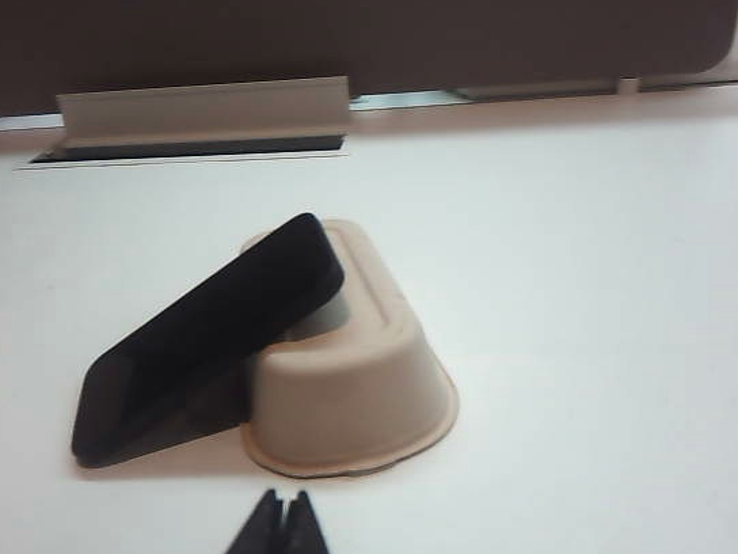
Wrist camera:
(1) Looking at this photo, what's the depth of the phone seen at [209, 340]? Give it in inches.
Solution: It's about 12.3 inches away.
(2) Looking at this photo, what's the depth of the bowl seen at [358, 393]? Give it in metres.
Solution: Roughly 0.287 metres from the viewpoint.
